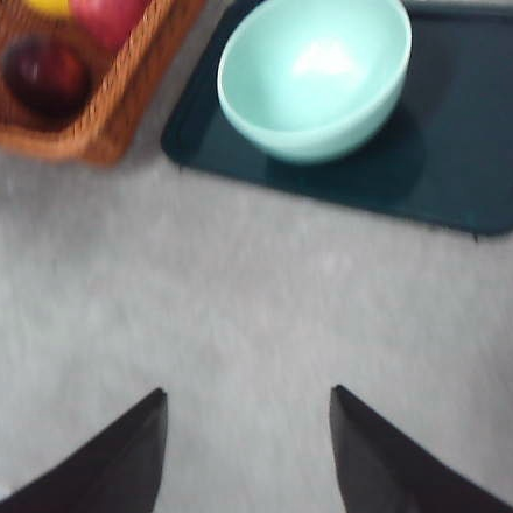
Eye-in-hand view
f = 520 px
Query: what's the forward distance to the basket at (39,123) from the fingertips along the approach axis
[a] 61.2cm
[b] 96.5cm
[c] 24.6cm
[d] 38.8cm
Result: d
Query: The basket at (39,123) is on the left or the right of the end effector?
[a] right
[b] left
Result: b
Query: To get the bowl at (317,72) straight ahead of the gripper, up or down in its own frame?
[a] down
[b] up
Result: b
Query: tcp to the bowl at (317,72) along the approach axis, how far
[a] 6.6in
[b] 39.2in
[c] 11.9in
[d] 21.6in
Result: c
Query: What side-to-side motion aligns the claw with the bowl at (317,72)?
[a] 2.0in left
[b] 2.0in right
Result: b
